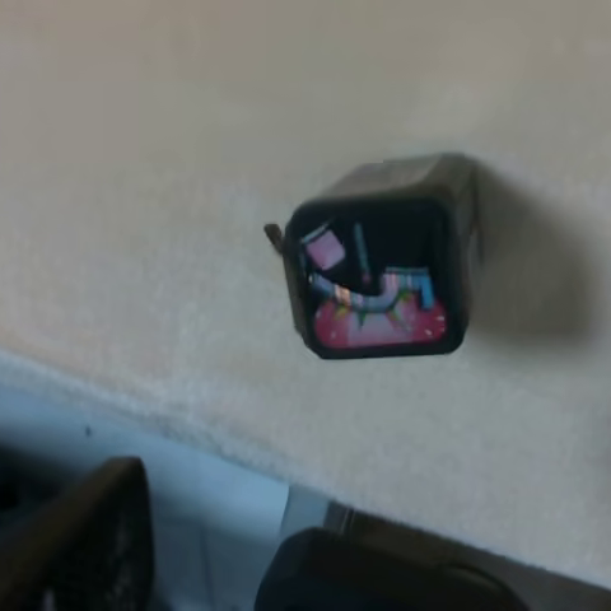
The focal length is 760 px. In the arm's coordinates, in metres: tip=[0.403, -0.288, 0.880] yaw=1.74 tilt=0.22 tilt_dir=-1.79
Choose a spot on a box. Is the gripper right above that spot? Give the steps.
Box: pixel (381, 273)
Where the gripper would land: (458, 342)
Error right in the picture ~ -0.019 m
Error up in the picture ~ 0.017 m
Picture right, in the arm's axes = (cos(yaw), sin(yaw)) = (cos(1.74), sin(1.74)) = (-0.168, 0.986)
Picture up, in the arm's axes = (-sin(yaw), cos(yaw)) = (-0.986, -0.168)
Move = error right * picture right + error up * picture up = -0.019 * (-0.168, 0.986) + 0.017 * (-0.986, -0.168) = (-0.014, -0.022) m
Goal = tip + move = (0.403, -0.288) + (-0.014, -0.022) = (0.389, -0.310) m
Distance to move = sqrt((-0.014)**2 + (-0.022)**2) = 0.026 m
Lined up (within 0.02 m)? 0.026 >= 0.02, so no
